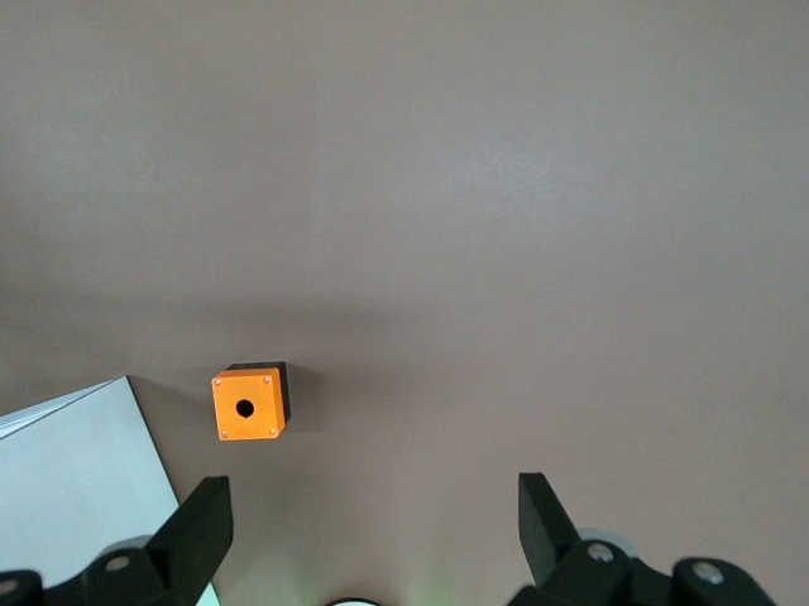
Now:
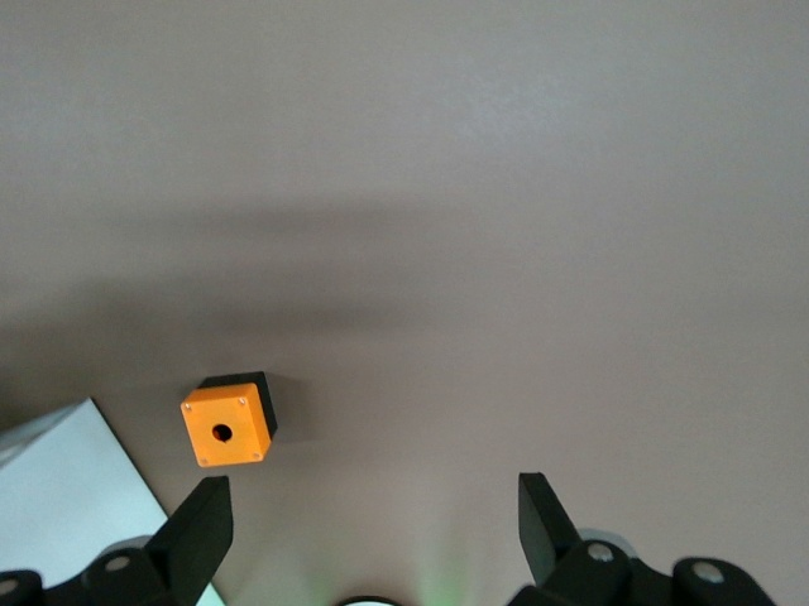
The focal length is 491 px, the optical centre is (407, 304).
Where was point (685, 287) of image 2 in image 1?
[655, 311]
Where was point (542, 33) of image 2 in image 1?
[539, 97]
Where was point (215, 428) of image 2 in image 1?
[239, 403]
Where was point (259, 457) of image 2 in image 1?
[275, 435]
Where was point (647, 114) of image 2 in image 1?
[622, 165]
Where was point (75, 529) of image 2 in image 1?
[103, 483]
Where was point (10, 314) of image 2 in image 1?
[70, 294]
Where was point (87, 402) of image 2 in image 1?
[122, 379]
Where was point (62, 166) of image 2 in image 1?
[140, 171]
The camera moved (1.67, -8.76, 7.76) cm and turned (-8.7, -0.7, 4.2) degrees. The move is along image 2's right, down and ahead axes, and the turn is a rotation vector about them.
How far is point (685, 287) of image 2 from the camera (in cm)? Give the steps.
Match in image 1: (655, 311)
Lens distortion: small
With the camera's turn undone = (655, 311) rotated by (8.7, 0.7, -4.2) degrees = (663, 217)
Parallax in y = 217 - 287 = -70 px
Pixels from centre = 217 - 304 = -87 px
Depth = (focal length * move down - pixels from centre * move ahead) / parallax = (491 * (-8.76) - (-87) * 7.76) / (-70) = (-4301.16 - (-675.12)) / (-70) = -3626.04 / (-70) = 51.8 cm
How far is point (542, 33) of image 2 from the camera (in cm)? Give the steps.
Match in image 1: (539, 97)
Lens distortion: small
With the camera's turn undone = (539, 97) rotated by (8.7, 0.7, -4.2) degrees = (537, -9)
Parallax in y = -9 - 33 = -42 px
Pixels from centre = -9 - 304 = -313 px
Depth = (focal length * move down - pixels from centre * move ahead) / parallax = (491 * (-8.76) - (-313) * 7.76) / (-42) = (-4301.16 - (-2428.88)) / (-42) = -1872.28 / (-42) = 44.6 cm
